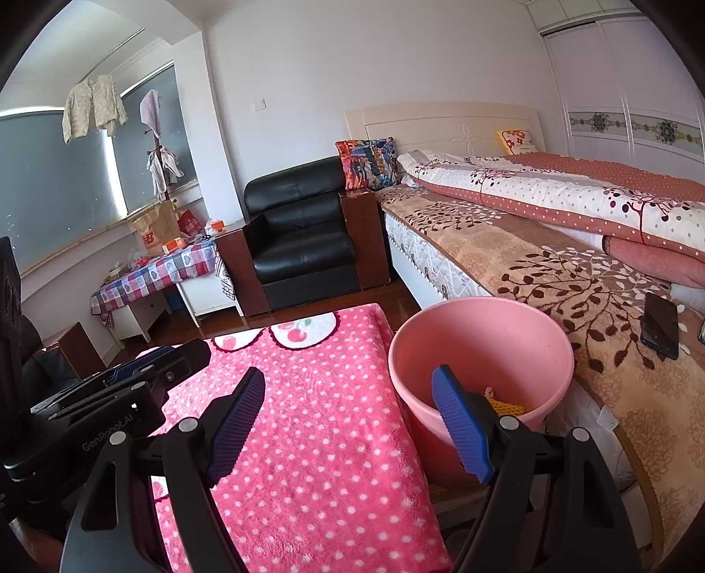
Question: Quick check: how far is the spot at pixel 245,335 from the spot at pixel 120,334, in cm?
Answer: Roughly 200.7 cm.

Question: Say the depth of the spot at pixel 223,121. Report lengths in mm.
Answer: Roughly 1615 mm.

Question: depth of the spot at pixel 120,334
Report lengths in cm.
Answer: Roughly 157.9 cm.

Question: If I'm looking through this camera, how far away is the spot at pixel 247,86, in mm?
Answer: Roughly 1505 mm.

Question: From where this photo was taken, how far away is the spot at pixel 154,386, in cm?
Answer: Roughly 9.5 cm.

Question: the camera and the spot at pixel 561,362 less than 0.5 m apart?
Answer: Yep.

